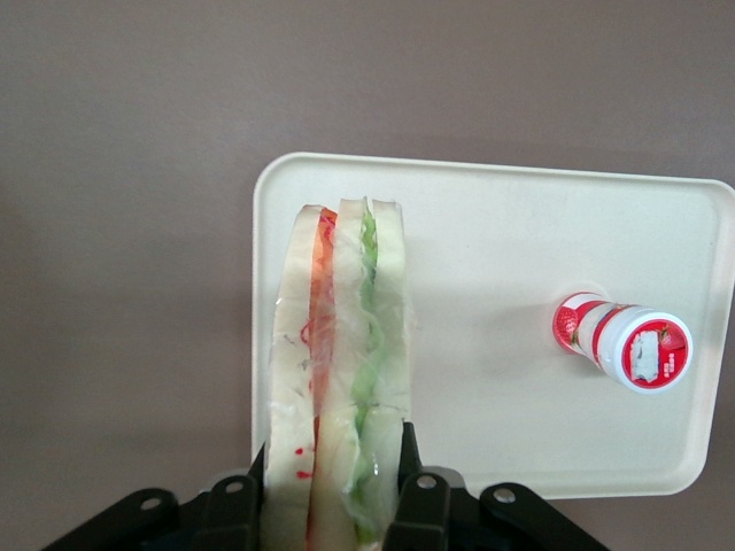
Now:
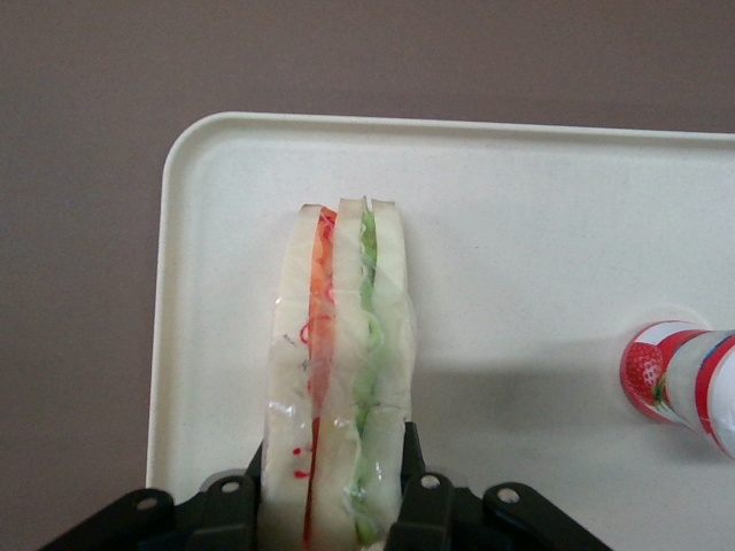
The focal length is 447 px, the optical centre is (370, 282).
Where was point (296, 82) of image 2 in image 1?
[343, 124]
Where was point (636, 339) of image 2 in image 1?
[563, 304]
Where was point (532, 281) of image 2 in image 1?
[502, 268]
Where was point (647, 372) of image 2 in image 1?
[568, 326]
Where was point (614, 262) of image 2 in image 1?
[554, 255]
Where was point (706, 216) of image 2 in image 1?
[612, 224]
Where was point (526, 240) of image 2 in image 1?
[499, 241]
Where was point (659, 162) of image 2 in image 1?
[586, 188]
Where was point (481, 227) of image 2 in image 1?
[471, 233]
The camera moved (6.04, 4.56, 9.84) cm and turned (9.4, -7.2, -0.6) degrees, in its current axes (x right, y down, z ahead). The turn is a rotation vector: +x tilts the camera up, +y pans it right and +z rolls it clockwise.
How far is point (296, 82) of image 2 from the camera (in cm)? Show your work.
Same point in image 1: (343, 124)
Lens distortion: small
With the camera's turn undone = (343, 124) rotated by (-9.4, 7.2, 0.6) degrees = (401, 203)
Parallax in y = 203 - 82 = 121 px
Pixels from centre = 203 - 282 = -79 px
Depth = (focal length · move down - pixels from centre · move ahead) / parallax = (447 · 4.56 - (-79) · 9.84) / 121 = (2038.32 - (-777.36)) / 121 = 2815.68 / 121 = 23.3 cm
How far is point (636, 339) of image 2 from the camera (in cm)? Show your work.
Same point in image 1: (563, 304)
Lens distortion: small
With the camera's turn undone = (563, 304) rotated by (-9.4, 7.2, 0.6) degrees = (639, 385)
Parallax in y = 385 - 339 = 46 px
Pixels from centre = 385 - 282 = 103 px
Depth = (focal length · move down - pixels from centre · move ahead) / parallax = (447 · 4.56 - 103 · 9.84) / 46 = (2038.32 - 1013.52) / 46 = 1024.8 / 46 = 22.3 cm
